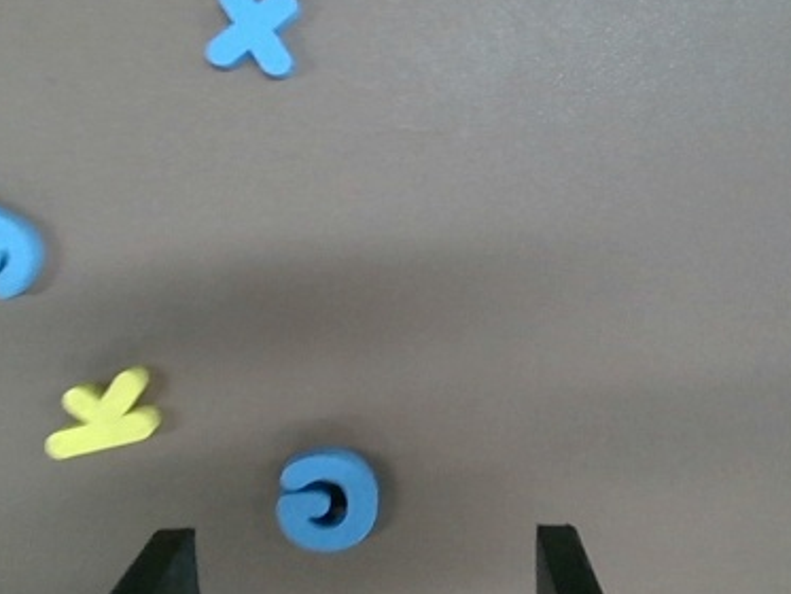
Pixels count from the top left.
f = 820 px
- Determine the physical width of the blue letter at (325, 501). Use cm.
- ~3.2cm
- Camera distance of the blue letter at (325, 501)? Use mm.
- ~256mm
